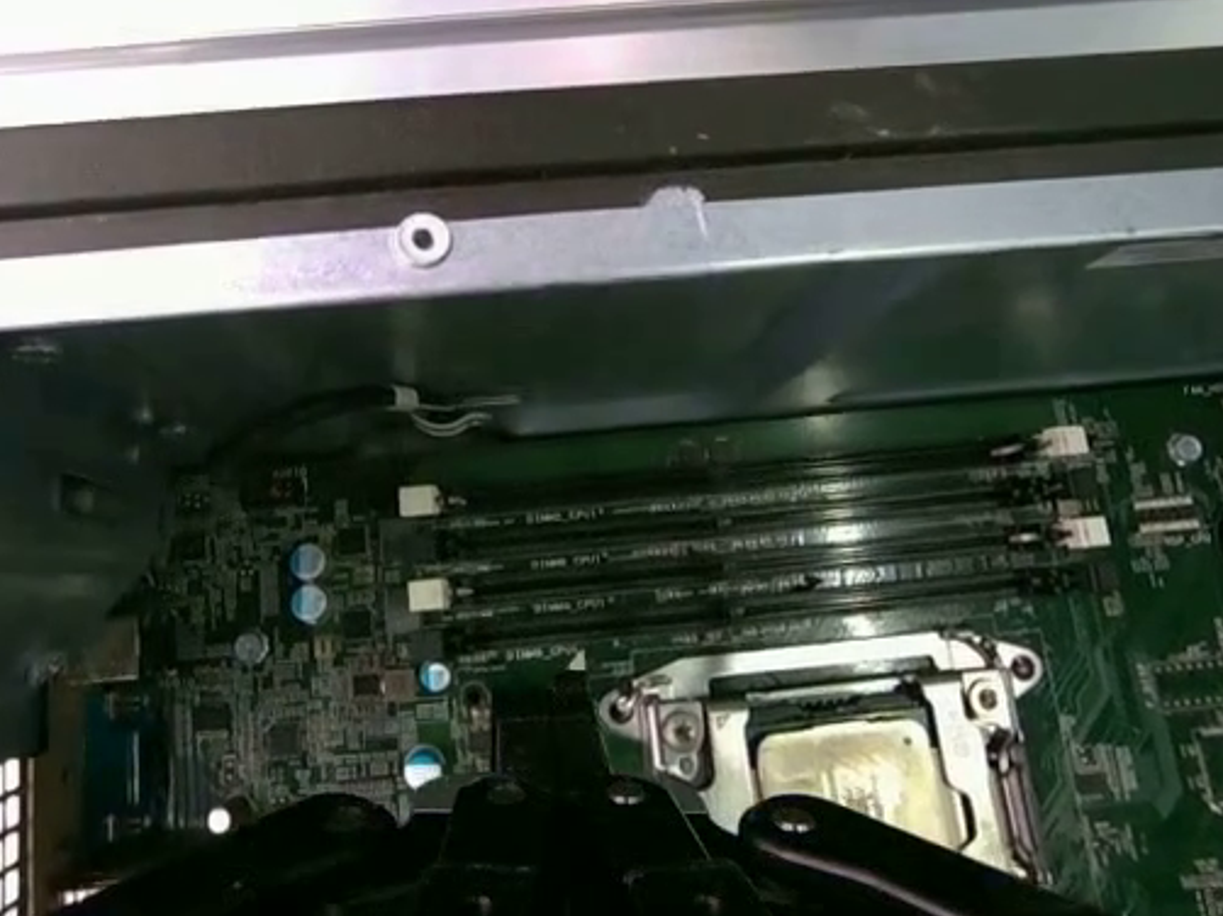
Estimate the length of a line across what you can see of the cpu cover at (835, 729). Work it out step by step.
True size ≈ 9.3 cm
Edges: (604, 694), (1023, 759)
Size in the image = sqrt((1023 - 604)^2 + (759 - 694)^2) = 424 px
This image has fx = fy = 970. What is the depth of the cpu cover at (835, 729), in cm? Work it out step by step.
Depth = focal length * true size / size in the image = 970 * 9.3 / 424 = 21.3 cm
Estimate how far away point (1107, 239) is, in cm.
8.8
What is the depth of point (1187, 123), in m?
0.09
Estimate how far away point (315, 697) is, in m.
0.22
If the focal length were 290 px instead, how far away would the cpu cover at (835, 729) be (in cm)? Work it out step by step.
Depth = focal length * true size / size in the image = 290 * 9.3 / 424 = 6.4 cm
